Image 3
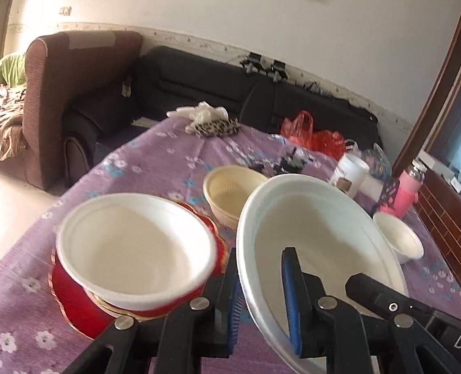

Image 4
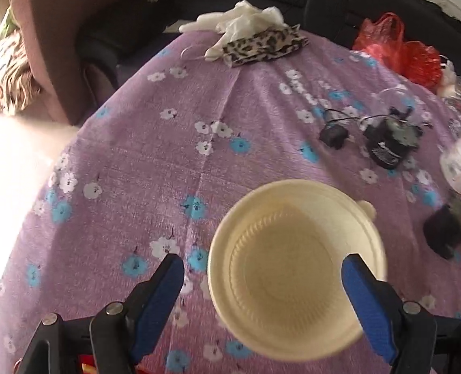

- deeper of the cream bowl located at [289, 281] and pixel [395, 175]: pixel [395, 175]
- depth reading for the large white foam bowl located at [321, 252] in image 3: 16 centimeters
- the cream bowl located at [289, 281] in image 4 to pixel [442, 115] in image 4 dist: 47 centimeters
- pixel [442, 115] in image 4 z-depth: 36 centimeters
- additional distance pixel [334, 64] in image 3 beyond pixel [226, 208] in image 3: 113 centimeters
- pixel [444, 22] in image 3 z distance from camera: 115 centimeters
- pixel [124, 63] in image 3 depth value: 153 centimeters
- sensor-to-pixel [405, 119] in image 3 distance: 168 centimeters
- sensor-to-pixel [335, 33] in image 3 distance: 146 centimeters
